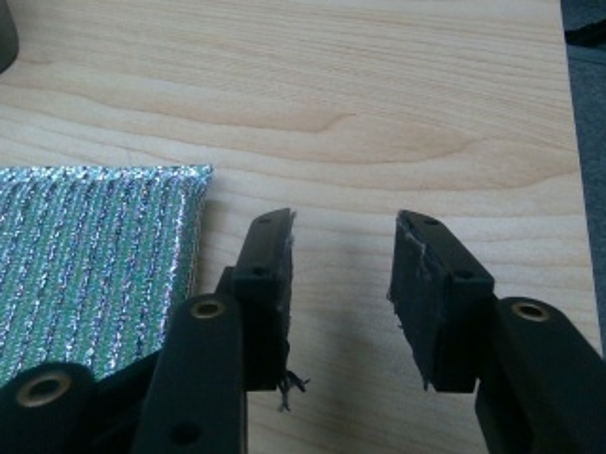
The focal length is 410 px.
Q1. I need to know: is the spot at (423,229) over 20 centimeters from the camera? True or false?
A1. False.

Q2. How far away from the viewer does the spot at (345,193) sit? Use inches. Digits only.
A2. 5.9

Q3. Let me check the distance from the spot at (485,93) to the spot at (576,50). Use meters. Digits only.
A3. 1.118

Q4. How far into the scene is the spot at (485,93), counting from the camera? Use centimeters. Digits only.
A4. 17.5

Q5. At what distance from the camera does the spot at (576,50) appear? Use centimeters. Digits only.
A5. 102.7

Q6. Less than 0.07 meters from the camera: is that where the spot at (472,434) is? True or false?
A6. False.

